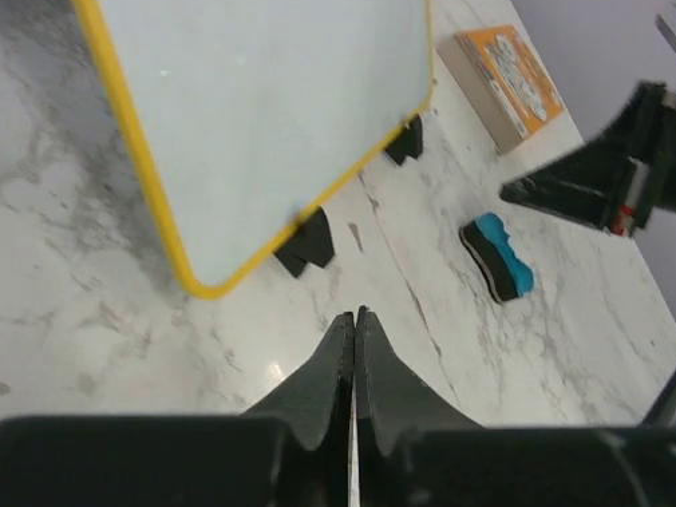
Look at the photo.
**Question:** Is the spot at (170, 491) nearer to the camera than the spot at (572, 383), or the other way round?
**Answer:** The spot at (170, 491)

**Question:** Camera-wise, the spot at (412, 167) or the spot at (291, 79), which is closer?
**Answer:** The spot at (291, 79)

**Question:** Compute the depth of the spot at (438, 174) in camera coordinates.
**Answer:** 44.0 centimeters

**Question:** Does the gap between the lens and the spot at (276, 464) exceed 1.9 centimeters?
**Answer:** Yes

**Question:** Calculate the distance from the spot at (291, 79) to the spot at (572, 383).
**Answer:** 35.9 centimeters

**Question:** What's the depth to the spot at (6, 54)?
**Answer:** 24.1 centimeters

